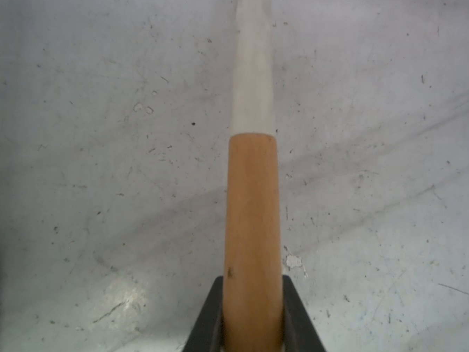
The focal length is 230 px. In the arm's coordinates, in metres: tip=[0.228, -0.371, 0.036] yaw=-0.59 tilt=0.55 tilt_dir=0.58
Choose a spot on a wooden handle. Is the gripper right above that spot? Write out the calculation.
Wooden handle: at (252, 269)
Where the gripper would land: (244, 285)
Offset right in the image ≈ -0.002 m
Offset up in the image ≈ 0.016 m
Image right, in the arm's axes = (cos(yaw), sin(yaw)) = (cos(-0.59), sin(-0.59)) = (0.831, -0.556)
Image up, in the arm's axes = (-sin(yaw), cos(yaw)) = (0.556, 0.831)
Move = offset right × image right + offset up × image up = -0.002 × (0.831, -0.556) + 0.016 × (0.556, 0.831) = (0.007, 0.014) m
Goal = tip + move = (0.228, -0.371) + (0.007, 0.014) = (0.235, -0.357) m
Distance to move = √(0.007² + 0.014²) = 0.016 m
Lined up (within 0.02 m)? 0.016 < 0.02, so yes
